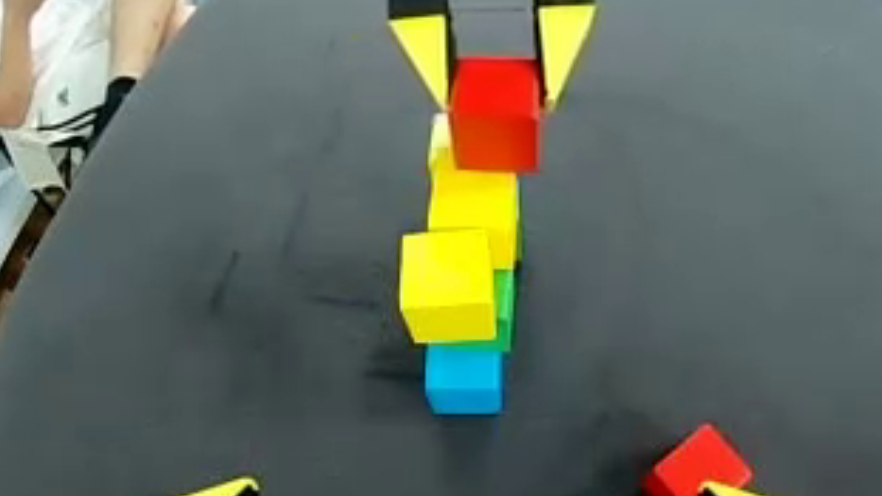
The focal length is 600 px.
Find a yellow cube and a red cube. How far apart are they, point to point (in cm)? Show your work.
Yellow cube: pixel (443, 267), depth ≈ 20.5 cm
Red cube: pixel (494, 97), depth ≈ 19.8 cm
Difference across the image ≈ 6.1 cm
Depth difference = 20.5 - 19.8 = 0.7 cm
Total distance = √(difference across the image² + depth difference²) = √(6.1² + 0.7²) = 6.1 cm
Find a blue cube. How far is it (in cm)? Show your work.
Location: (463, 375)
Opposite edges: (426, 379), (500, 379)
Span in the image = 500 - 426 = 74 px
Actual span ≈ 3.1 cm
Distance = focal length × actual span / span in the image = 600 × 3.1 / 74 = 25.1 cm
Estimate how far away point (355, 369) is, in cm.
28.6
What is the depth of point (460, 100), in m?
0.197
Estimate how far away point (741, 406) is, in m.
0.255
